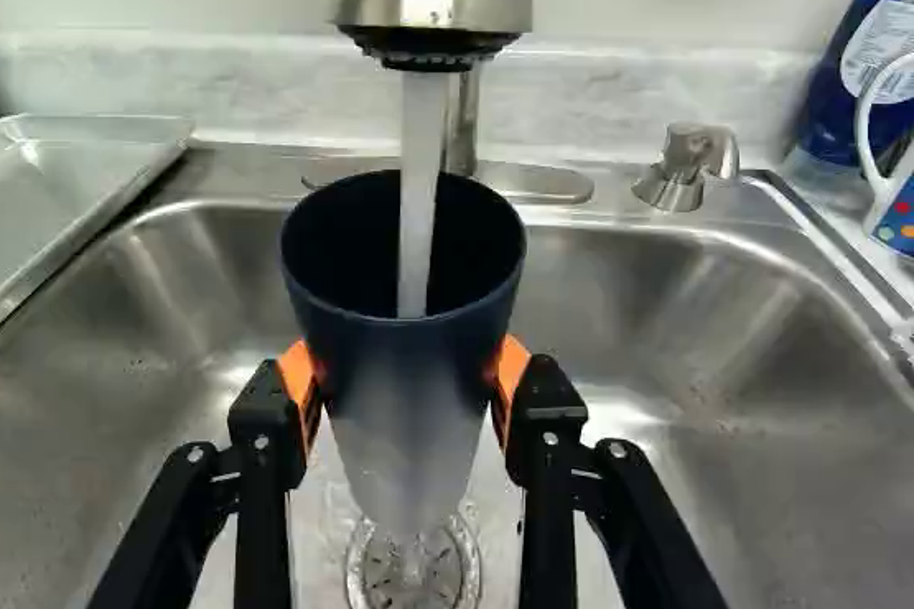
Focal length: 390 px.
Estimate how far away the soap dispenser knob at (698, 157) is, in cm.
29.2
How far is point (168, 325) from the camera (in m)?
0.372
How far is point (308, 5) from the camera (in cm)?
37.1
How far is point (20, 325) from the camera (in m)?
0.246
